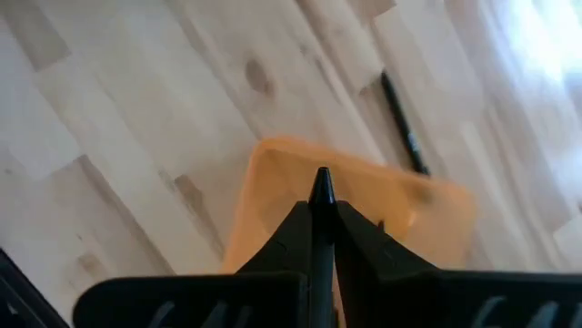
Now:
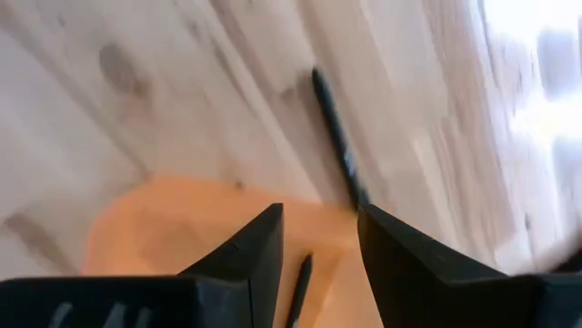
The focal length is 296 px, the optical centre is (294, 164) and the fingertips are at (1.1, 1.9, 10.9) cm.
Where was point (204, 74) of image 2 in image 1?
[309, 78]
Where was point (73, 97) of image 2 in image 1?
[226, 93]
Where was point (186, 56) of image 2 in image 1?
[298, 67]
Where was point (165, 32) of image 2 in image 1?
[286, 52]
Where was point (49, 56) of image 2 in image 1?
[216, 67]
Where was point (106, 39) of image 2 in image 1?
[250, 57]
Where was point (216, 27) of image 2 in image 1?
[317, 48]
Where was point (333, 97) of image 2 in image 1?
[397, 94]
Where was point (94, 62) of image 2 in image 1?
[241, 71]
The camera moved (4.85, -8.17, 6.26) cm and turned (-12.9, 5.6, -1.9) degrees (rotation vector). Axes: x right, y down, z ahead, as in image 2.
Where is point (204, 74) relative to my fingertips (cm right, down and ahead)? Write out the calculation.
Same point in image 1: (309, 78)
Lens distortion: small
With the camera's turn undone = (309, 78) rotated by (12.9, -5.6, 1.9) degrees = (284, -1)
Shift in x = 284 - 204 = 80 px
Pixels from centre = 284 - 294 = -10 px
Depth = (focal length · move right - pixels from centre · move ahead) / shift = (296 · 4.85 - (-10) · 6.26) / 80 = (1435.6 - (-62.6)) / 80 = 1498.2 / 80 = 18.7 cm
Right of the camera = (x - centre x) · depth / focal length = (204 - 294) · 18.7 / 296 = -5.7 cm
Down from the camera = (y - centre y) · depth / focal length = (74 - 164) · 18.7 / 296 = -5.7 cm
From the fingertips = (right, down, depth) - fingertips = (-5.7, -5.7, 18.7) - (1.1, 1.9, 10.9) = (-6.8, -7.6, 7.8) cm
Between the fingers? no
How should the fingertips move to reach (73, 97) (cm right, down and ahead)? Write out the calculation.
Same point in image 1: (226, 93)
Lens distortion: small
With the camera's turn undone = (226, 93) rotated by (12.9, -5.6, 1.9) degrees = (191, 11)
Shift in x = 191 - 73 = 118 px
Pixels from centre = 191 - 294 = -103 px
Depth = (focal length · move right - pixels from centre · move ahead) / shift = (296 · 4.85 - (-103) · 6.26) / 118 = (1435.6 - (-644.78)) / 118 = 2080.38 / 118 = 17.6 cm
Right of the camera ≈ -13.4 cm
Down from the camera ≈ -4.0 cm
From the fingertips = (right, down, depth) - fingertips = (-13.4, -4.0, 17.6) - (1.1, 1.9, 10.9) = (-14.5, -5.9, 6.7) cm
Between the fingers? no
